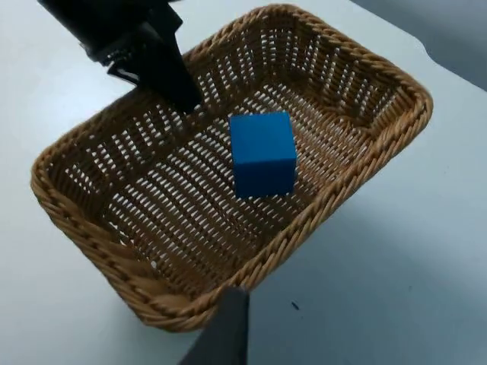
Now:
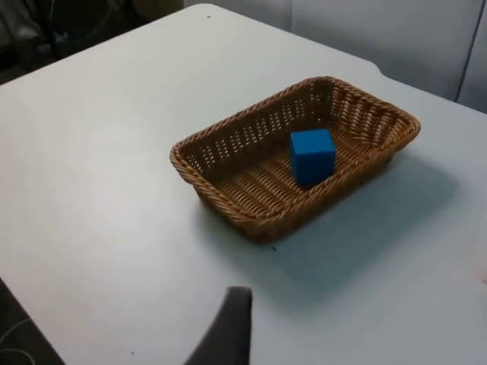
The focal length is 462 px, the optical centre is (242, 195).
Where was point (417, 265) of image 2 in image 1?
[475, 353]
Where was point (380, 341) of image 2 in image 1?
out of view
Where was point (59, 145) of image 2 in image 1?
[21, 126]
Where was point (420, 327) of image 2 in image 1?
out of view
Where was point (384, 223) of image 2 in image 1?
[434, 285]
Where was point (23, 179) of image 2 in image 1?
out of view
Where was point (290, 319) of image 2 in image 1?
out of view
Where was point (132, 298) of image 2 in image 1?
out of view
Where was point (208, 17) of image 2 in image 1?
out of view
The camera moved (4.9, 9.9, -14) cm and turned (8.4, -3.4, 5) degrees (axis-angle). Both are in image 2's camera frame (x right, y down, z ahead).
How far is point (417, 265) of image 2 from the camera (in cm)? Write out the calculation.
In image 1: (475, 353)
Lens distortion: small
With the camera's turn undone = (475, 353) rotated by (-8.4, 3.4, -5) degrees = (544, 415)
Disparity in y = 415 - 265 = 150 px
Pixels from centre = 415 - 195 = 220 px
Depth = (focal length * move down - pixels from centre * move ahead) / disparity = (462 * 9.9 - 220 * (-14)) / 150 = (4573.8 - (-3080)) / 150 = 7653.8 / 150 = 51.0 cm
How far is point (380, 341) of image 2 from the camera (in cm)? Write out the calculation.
In image 1: out of view, so can't triangulate
Depth ≈ 45.2 cm
